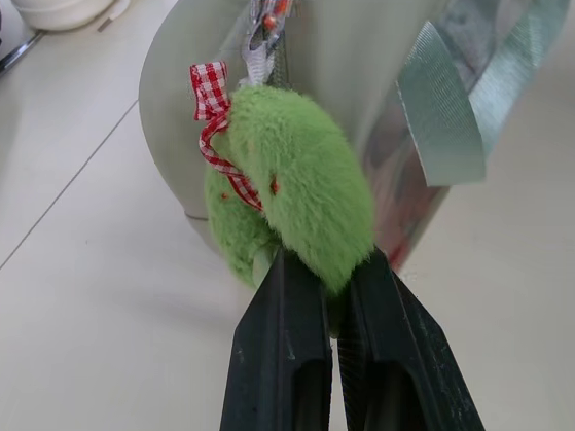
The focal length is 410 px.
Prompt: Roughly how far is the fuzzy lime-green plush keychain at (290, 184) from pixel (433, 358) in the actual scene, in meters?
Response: ~0.037 meters

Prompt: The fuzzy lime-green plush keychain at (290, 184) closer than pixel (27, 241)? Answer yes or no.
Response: Yes

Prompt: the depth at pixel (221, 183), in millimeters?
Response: Roughly 104 millimeters.

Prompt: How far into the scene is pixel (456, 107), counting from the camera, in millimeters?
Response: 117 millimeters.

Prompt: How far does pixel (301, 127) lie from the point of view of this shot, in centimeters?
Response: 7.5 centimeters.

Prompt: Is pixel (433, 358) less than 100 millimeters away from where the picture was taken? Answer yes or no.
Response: Yes

